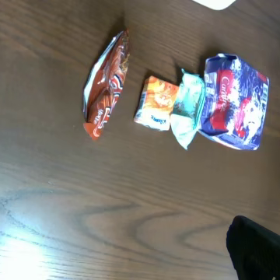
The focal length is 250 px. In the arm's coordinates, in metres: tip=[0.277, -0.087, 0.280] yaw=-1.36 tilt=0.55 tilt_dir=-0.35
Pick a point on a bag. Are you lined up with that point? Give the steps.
Bag: pixel (106, 86)
Where the gripper would land: (42, 163)
Gap right in the picture ≈ 0.087 m
Gap up in the picture ≈ 0.116 m
Picture right, in the arm's axes = (cos(yaw), sin(yaw)) = (cos(-1.36), sin(-1.36)) = (0.209, -0.978)
Picture up, in the arm's axes = (-sin(yaw), cos(yaw)) = (0.978, 0.209)
Move = gap right × picture right + gap up × picture up = 0.087 × (0.209, -0.978) + 0.116 × (0.978, 0.209) = (0.132, -0.061) m
New position = tip + move = (0.277, -0.087) + (0.132, -0.061) = (0.409, -0.148) m
Length of the move = √(0.132² + (-0.061)²) = 0.145 m
Lined up (within 0.02 m)? 0.145 ≥ 0.02, so no
